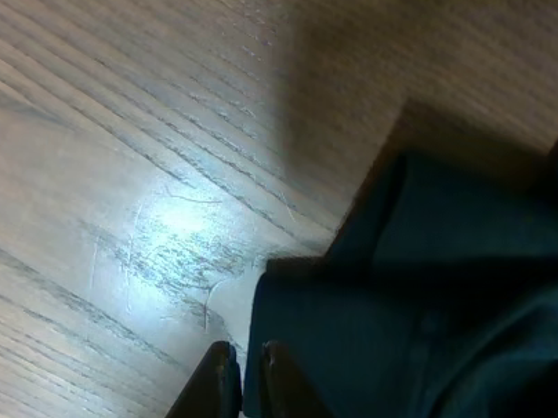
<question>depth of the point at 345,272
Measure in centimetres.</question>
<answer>17.9 cm.</answer>
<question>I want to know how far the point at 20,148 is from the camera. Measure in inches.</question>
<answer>6.8 in.</answer>
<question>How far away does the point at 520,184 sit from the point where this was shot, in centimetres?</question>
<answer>17.4 cm.</answer>
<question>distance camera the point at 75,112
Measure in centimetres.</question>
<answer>16.8 cm.</answer>
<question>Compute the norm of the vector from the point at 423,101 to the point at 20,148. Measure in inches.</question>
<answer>6.2 in.</answer>
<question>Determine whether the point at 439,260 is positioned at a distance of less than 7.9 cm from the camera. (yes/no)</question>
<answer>No.</answer>
